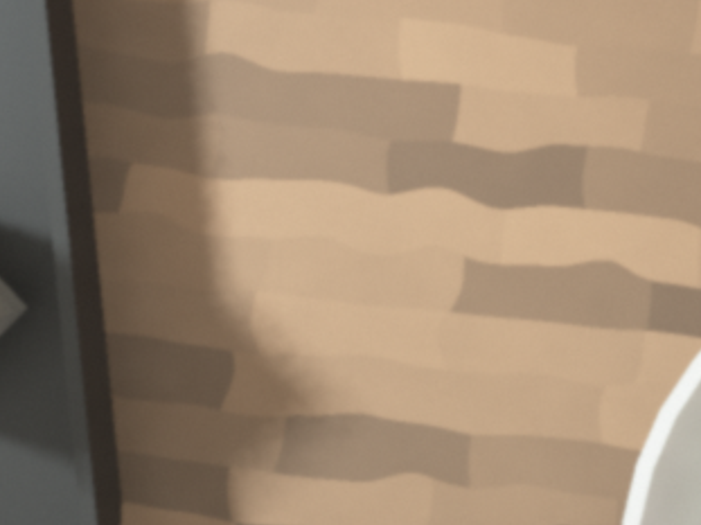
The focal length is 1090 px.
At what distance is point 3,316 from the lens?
237mm

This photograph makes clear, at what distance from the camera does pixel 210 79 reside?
24.2cm

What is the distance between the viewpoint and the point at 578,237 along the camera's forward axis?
9.21 inches

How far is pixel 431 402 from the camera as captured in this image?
0.795 ft
